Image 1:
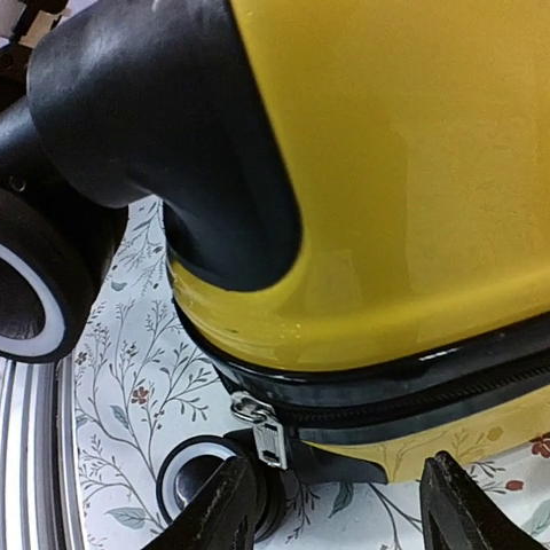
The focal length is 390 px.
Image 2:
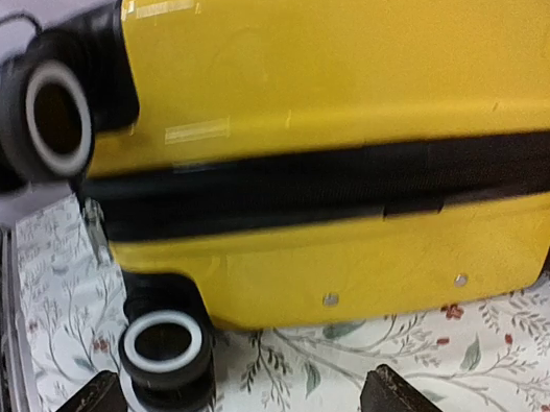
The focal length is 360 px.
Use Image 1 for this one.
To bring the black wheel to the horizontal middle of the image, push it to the right.
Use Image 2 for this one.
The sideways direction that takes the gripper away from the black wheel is right.
